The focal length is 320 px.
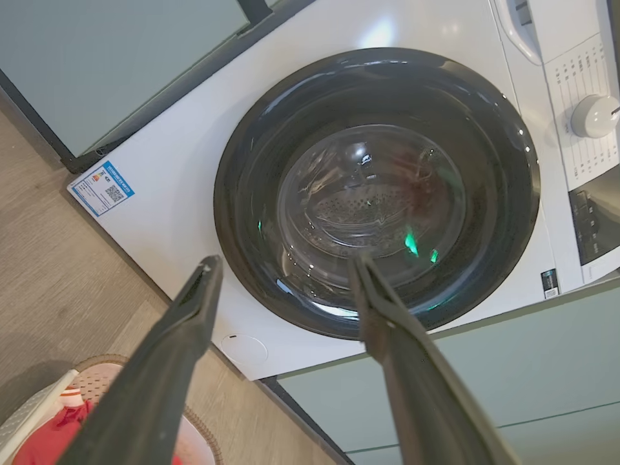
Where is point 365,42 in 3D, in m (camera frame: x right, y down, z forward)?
(0.067, -0.230, 0.376)

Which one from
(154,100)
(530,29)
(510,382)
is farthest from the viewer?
(510,382)

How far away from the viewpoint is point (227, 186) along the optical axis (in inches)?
18.55

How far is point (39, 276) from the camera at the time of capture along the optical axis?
0.475 m

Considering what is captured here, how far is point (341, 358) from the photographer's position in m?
0.725

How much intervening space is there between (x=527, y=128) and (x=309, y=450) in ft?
3.259

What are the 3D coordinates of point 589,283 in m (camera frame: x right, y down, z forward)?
(0.498, 0.092, 0.574)

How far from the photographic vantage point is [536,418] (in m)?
0.814

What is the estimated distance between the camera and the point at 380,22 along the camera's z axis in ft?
1.196

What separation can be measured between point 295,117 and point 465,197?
0.904 ft

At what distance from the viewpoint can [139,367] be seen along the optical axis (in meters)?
0.064

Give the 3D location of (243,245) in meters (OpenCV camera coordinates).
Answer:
(-0.112, 0.022, 0.525)

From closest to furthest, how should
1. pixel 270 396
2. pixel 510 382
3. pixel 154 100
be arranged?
1. pixel 154 100
2. pixel 510 382
3. pixel 270 396

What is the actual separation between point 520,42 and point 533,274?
0.367 meters

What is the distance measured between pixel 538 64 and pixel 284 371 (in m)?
0.736

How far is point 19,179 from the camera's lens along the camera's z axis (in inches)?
19.74

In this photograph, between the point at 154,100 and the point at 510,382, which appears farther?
the point at 510,382

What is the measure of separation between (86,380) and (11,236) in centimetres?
26.1

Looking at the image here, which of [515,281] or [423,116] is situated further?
[515,281]

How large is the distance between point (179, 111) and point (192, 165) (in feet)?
0.270

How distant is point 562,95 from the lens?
1.307ft

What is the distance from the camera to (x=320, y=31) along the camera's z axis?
373 mm

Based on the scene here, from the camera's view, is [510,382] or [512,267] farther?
[510,382]
